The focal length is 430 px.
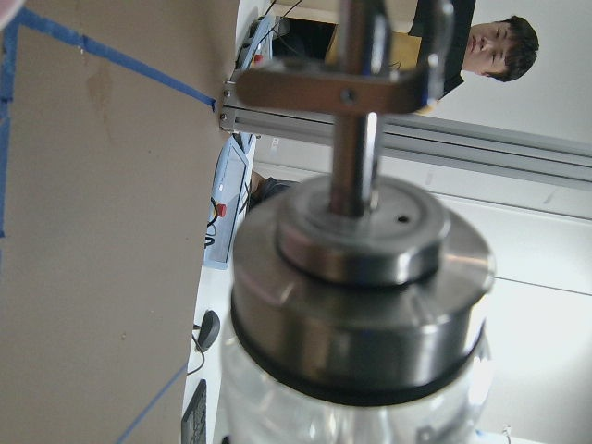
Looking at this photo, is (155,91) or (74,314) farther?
(155,91)

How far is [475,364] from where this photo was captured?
192 mm

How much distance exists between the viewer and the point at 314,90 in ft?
0.510

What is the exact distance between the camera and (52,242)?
0.309m

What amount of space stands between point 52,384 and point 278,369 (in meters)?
0.268

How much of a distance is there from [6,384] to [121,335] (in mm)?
157

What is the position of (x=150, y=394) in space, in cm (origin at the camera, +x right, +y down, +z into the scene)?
(-19.0, 22.5, 55.3)

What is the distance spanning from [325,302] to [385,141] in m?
0.468

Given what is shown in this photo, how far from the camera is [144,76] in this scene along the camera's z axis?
39.3cm

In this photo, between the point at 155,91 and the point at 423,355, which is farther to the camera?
the point at 155,91

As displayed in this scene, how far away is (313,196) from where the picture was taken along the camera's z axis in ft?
0.617

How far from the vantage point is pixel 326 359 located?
0.148m

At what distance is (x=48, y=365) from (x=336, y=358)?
11.16 inches

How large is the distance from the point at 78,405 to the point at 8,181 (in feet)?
0.751

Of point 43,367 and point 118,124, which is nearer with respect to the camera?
point 43,367

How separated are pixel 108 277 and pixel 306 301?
305 mm

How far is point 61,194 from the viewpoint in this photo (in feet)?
1.016

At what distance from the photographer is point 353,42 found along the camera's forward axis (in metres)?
0.149

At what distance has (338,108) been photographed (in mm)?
155

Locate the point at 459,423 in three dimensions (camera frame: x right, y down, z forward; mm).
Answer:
(79, 99, 209)

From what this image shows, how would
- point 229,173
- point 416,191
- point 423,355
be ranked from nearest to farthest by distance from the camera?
1. point 423,355
2. point 416,191
3. point 229,173

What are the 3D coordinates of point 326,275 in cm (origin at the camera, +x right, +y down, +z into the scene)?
(1.1, 2.0, 15.4)

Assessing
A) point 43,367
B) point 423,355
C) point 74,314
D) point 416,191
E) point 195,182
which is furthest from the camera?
point 195,182
